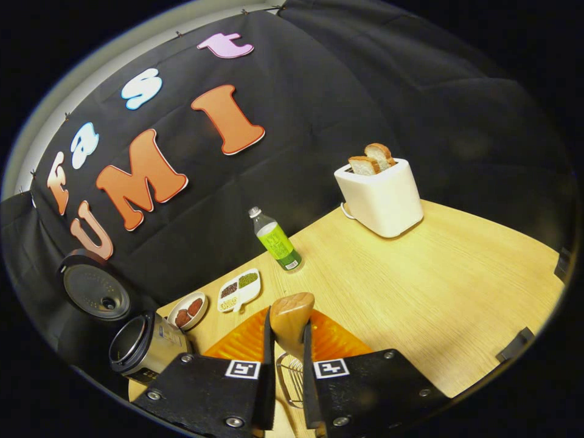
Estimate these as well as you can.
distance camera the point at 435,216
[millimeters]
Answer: Its depth is about 365 millimeters.
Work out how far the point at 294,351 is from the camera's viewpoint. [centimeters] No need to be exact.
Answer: Roughly 11 centimeters.
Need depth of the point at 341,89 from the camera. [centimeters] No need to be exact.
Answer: Around 58 centimeters.
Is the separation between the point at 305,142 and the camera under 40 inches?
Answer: Yes
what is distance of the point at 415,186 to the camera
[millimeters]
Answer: Roughly 350 millimeters from the viewpoint.
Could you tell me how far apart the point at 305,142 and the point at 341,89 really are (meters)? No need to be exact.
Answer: The distance is about 0.31 meters.
